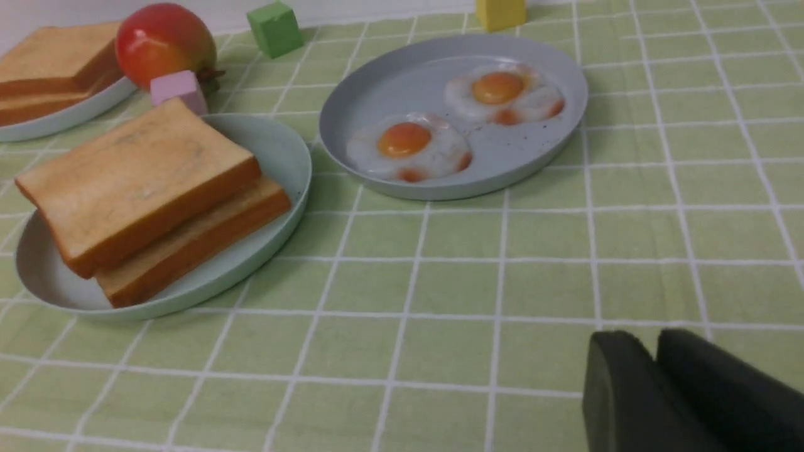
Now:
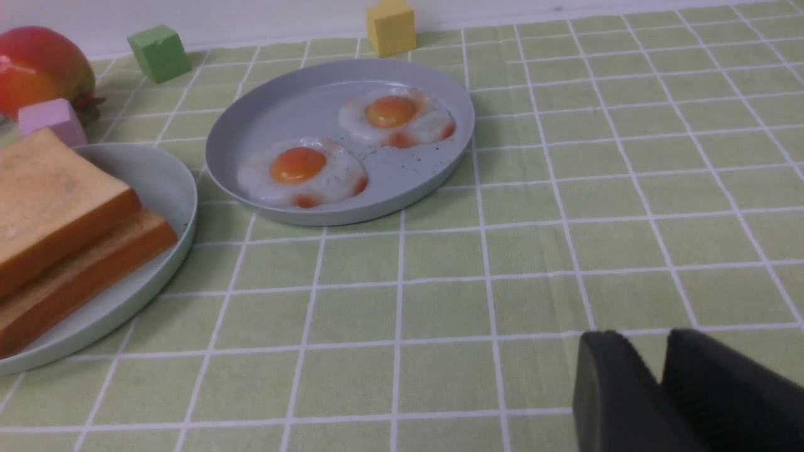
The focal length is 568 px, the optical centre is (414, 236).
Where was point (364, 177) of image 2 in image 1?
[469, 153]
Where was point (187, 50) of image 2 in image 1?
[300, 26]
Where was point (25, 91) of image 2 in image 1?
[157, 63]
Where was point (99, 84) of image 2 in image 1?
[219, 58]
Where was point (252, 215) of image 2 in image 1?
[360, 186]
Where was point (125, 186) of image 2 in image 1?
[249, 153]
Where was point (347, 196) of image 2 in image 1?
[452, 171]
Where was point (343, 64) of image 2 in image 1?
[451, 40]
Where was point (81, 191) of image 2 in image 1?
[208, 157]
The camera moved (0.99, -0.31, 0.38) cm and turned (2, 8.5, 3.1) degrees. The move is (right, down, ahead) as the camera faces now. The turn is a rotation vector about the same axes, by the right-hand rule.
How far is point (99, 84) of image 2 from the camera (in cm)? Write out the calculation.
In image 1: (219, 58)
Lens distortion: small
Corrected for the turn = (219, 58) rotated by (-2, -8.5, -3.1) degrees = (112, 82)
Disparity in x = 112 − 99 = 13 px
Pixels from centre = 112 − 414 = -302 px
Depth = (focal length × move right − pixels from centre × move ahead) / disparity = (568 × 0.99 − (-302) × 0.38) / 13 = (562.32 − (-114.76)) / 13 = 677.08 / 13 = 52.1 cm
